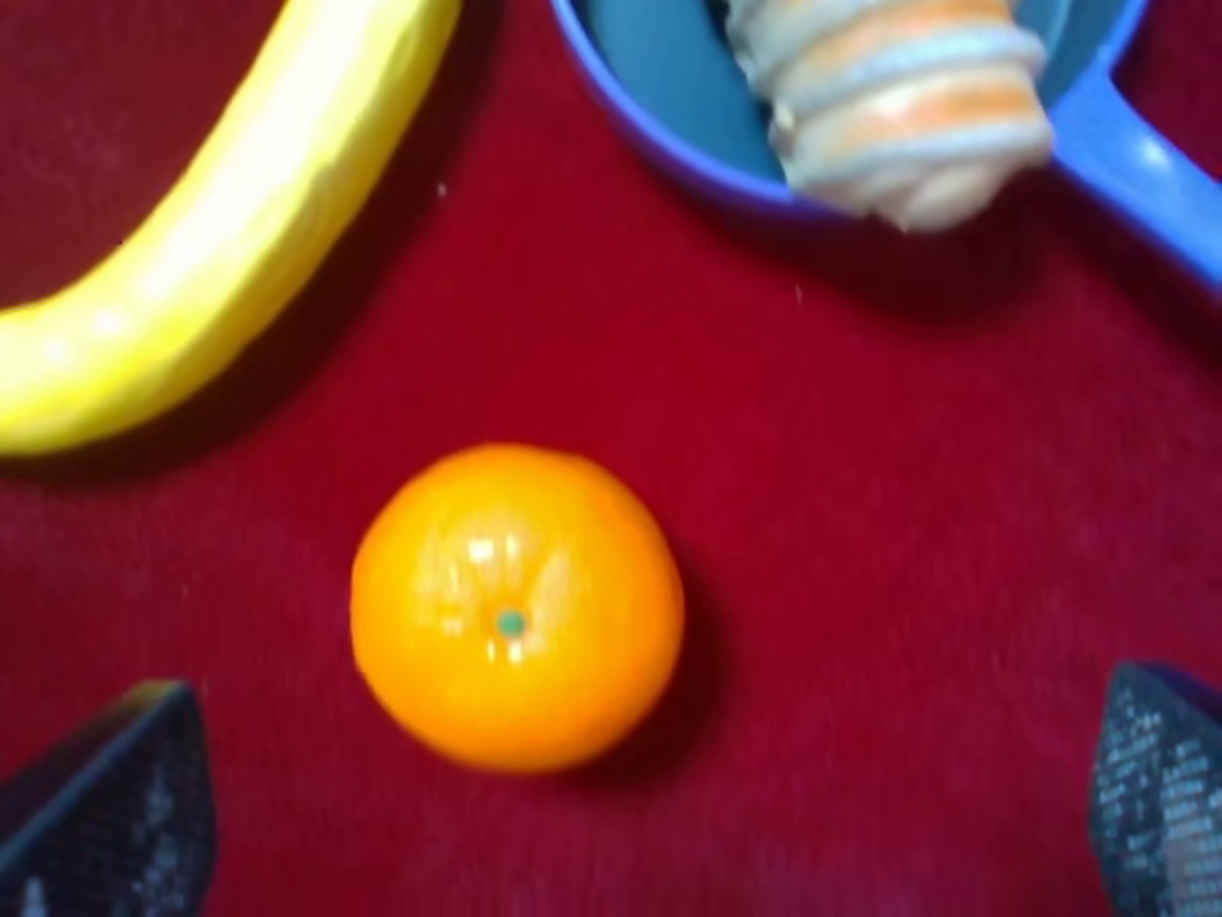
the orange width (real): 72 millimeters
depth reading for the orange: 238 millimeters
